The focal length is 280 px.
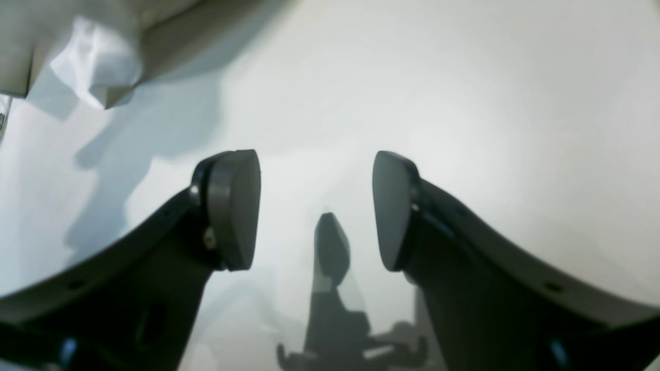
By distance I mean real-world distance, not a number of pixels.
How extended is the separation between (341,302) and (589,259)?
0.443ft

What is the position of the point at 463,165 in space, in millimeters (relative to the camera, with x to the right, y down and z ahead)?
(78, -12, 167)

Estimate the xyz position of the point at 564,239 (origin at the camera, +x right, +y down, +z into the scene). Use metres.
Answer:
(0.122, 0.028, 0.146)

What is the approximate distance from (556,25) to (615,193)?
98 mm

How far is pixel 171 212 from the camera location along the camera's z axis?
79 mm

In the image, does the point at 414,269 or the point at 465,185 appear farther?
the point at 465,185

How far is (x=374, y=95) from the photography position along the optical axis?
7.56 inches

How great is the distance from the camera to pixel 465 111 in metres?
0.170

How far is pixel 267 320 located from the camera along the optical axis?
193mm

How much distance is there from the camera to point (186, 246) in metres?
0.078

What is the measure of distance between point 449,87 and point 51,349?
197 millimetres

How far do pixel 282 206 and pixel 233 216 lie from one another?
0.120 metres

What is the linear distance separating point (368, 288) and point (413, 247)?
0.329 feet

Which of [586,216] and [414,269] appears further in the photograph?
[586,216]

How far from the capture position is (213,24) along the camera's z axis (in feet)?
0.848

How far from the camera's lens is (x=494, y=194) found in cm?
15.9

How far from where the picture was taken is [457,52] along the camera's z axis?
6.93 inches

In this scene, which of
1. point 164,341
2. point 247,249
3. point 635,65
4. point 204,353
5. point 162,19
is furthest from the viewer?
point 162,19

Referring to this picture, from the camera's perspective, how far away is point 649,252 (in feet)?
0.436

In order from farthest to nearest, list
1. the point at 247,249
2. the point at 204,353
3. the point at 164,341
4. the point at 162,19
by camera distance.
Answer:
the point at 162,19, the point at 204,353, the point at 247,249, the point at 164,341

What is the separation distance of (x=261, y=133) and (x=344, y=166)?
0.243ft

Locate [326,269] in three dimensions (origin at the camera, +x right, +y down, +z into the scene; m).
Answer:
(-0.002, 0.055, 0.185)
